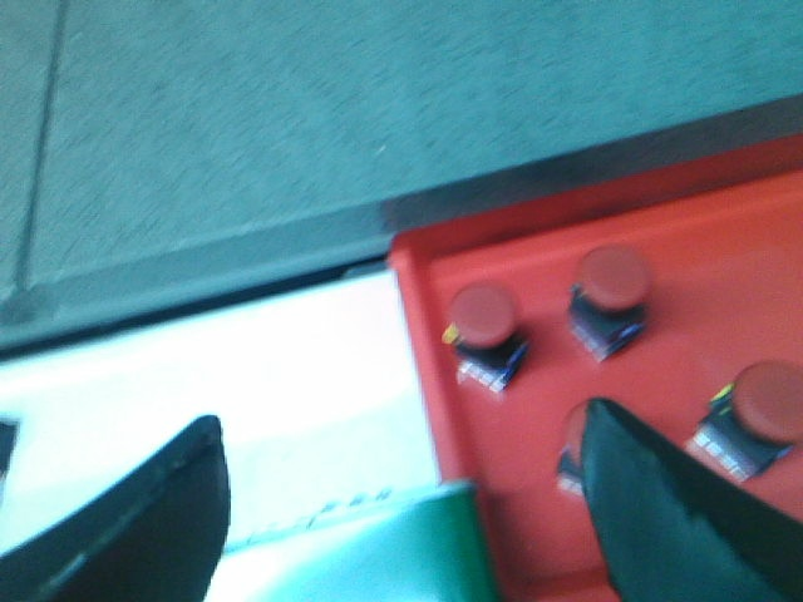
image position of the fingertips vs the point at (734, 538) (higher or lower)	Higher
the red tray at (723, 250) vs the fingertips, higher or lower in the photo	Higher
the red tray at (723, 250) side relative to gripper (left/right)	Right
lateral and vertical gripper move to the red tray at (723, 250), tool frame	Right 203 mm, then down 47 mm
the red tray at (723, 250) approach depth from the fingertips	284 mm
